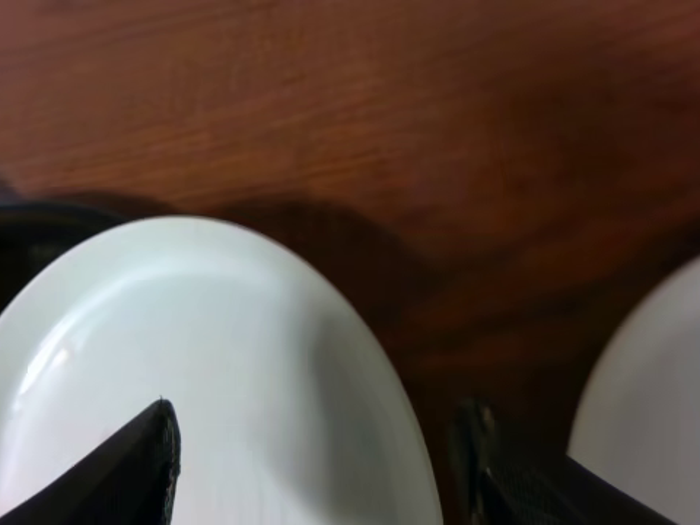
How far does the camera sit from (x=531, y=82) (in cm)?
20.1

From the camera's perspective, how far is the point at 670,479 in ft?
0.474

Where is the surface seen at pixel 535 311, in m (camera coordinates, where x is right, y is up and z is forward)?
(0.063, -0.017, 0.169)

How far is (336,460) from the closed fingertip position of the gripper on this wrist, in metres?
0.044

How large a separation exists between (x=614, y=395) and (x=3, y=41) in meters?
0.378

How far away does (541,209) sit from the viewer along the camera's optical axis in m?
0.181

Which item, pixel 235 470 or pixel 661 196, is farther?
pixel 661 196

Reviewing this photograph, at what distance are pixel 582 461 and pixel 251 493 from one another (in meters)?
0.099

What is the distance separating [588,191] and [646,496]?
10.0 centimetres

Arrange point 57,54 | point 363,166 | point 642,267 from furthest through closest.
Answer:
point 57,54, point 363,166, point 642,267

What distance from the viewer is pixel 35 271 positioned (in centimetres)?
20.3

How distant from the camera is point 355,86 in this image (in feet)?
0.710

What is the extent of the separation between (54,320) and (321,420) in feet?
0.371

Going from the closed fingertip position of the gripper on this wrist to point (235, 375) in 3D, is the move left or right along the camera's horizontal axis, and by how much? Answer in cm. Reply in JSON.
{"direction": "left", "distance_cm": 2.8}

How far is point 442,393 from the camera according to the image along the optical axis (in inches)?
6.48

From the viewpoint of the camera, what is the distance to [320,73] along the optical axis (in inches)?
8.79

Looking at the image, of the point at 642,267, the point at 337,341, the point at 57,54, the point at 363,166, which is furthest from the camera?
the point at 57,54

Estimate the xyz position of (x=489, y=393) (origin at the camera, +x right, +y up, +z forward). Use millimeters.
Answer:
(46, -43, 162)

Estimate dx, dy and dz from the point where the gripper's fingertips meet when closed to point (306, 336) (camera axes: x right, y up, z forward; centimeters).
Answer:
(-0.3, 1.2, 4.6)

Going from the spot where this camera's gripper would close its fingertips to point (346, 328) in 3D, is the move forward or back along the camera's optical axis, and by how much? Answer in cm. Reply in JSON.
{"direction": "forward", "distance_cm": 3.0}

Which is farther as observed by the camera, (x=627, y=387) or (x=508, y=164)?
(x=508, y=164)

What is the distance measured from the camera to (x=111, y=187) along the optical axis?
223 millimetres

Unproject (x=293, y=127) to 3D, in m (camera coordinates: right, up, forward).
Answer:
(-0.026, 0.062, 0.215)

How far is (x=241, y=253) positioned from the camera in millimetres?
148

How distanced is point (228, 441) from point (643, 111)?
0.627 feet

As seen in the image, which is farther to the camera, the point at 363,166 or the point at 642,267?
the point at 363,166

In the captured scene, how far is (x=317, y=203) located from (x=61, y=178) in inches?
5.55
